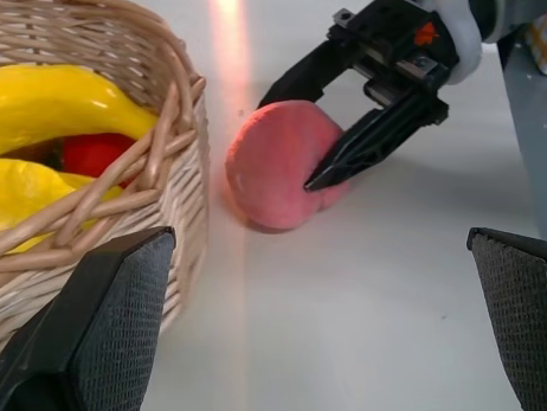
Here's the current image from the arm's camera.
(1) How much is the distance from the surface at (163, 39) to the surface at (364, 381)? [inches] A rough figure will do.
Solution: 7 in
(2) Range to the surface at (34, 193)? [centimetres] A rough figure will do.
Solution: 19 cm
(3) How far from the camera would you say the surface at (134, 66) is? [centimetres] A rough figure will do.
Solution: 24 cm
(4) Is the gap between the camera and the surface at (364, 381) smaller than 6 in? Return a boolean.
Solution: false
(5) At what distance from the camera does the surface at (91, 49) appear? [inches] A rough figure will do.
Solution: 10 in
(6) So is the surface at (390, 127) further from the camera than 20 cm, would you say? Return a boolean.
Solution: true
